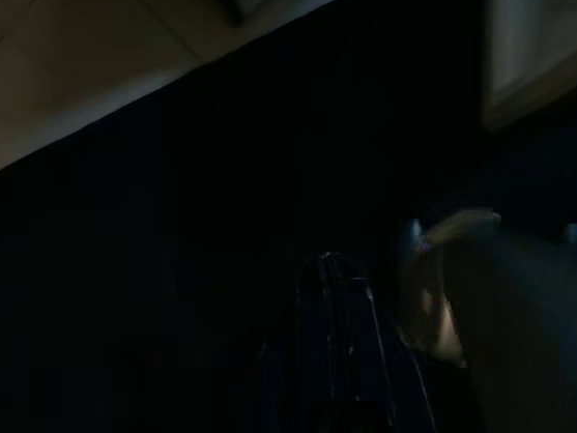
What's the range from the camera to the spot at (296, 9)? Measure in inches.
About 23.8 inches from the camera.
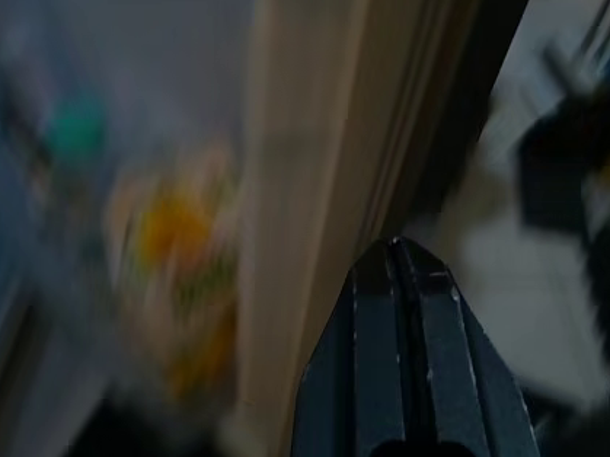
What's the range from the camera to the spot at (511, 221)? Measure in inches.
About 37.9 inches from the camera.
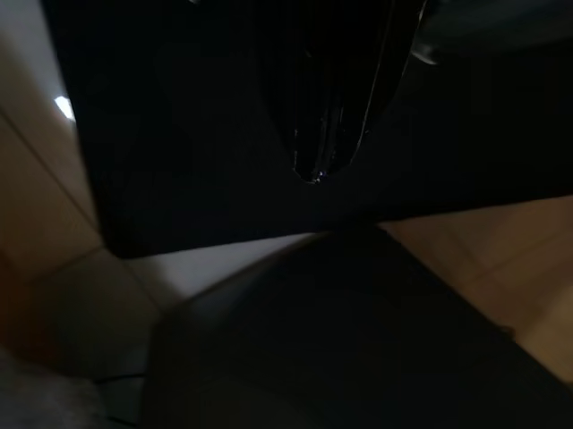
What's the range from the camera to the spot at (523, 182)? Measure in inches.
About 35.4 inches from the camera.
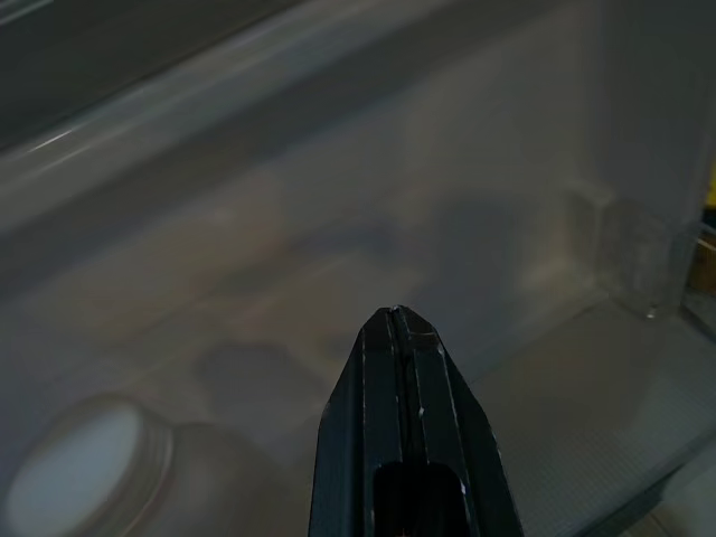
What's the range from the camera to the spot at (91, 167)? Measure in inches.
About 4.7 inches from the camera.
